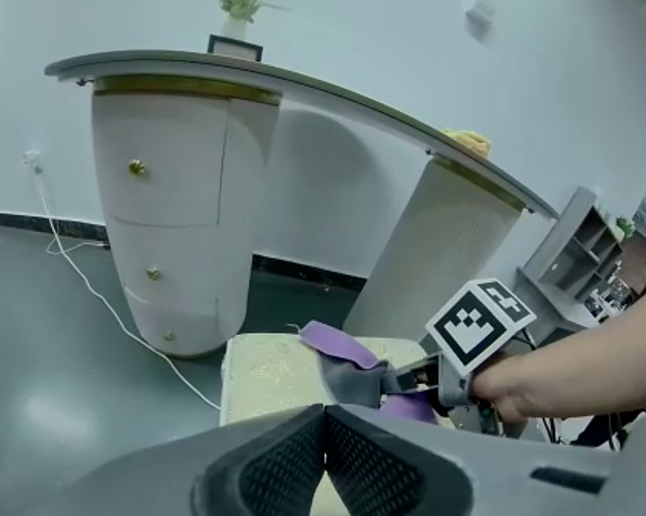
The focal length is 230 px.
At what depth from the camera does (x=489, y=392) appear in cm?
16.5

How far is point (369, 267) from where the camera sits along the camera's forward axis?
3.757 feet

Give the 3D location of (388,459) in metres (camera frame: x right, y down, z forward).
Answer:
(0.021, 0.060, 0.053)

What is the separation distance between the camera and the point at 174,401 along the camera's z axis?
52.6 cm

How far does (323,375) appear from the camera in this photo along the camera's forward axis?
293mm

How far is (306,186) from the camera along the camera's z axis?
3.020 feet

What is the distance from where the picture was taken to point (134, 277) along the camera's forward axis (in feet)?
1.480

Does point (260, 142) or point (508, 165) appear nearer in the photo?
point (260, 142)

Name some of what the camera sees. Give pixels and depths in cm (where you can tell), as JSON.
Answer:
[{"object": "white counter", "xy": [169, 198], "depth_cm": 36.9}, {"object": "white cable", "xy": [133, 335]}]

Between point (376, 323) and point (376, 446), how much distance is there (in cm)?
72.1

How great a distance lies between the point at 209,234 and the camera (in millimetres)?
457

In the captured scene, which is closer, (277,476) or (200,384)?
(277,476)

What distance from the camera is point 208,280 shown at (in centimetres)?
51.8

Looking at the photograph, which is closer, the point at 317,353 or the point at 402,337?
the point at 317,353

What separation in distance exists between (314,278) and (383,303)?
50.4 cm

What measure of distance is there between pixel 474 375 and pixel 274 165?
89.3 cm

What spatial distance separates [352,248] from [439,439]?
3.390ft

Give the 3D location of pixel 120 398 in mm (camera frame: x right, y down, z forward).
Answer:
(-604, 393, 470)
